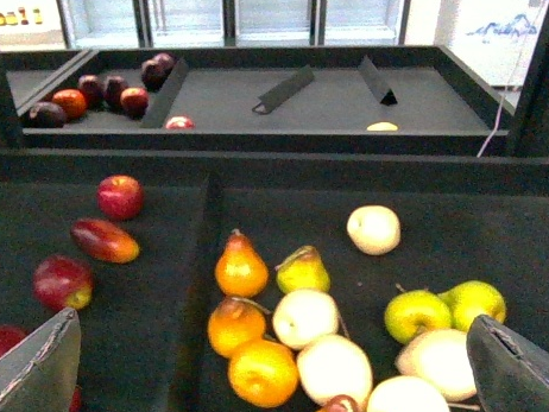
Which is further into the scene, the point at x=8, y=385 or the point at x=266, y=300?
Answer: point at x=266, y=300
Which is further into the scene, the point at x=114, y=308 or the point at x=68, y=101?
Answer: point at x=68, y=101
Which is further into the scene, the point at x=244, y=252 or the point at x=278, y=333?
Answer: point at x=244, y=252
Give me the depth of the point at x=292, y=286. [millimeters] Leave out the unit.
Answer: 669
